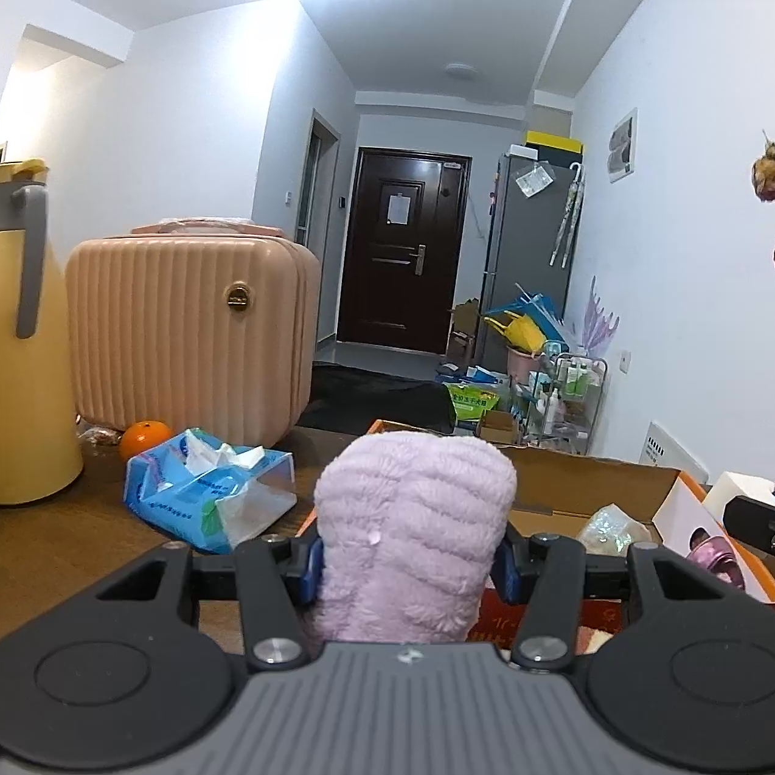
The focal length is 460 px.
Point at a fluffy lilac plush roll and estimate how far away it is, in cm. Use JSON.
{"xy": [415, 536], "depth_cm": 10.6}
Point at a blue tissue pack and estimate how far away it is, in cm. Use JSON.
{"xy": [202, 493], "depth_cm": 33.3}
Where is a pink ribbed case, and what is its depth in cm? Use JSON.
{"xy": [190, 329], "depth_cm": 42.5}
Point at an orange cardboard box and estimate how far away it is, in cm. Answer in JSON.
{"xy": [591, 472], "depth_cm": 44.0}
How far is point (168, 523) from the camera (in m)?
0.322
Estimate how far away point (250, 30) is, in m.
2.046
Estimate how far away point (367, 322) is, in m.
4.819
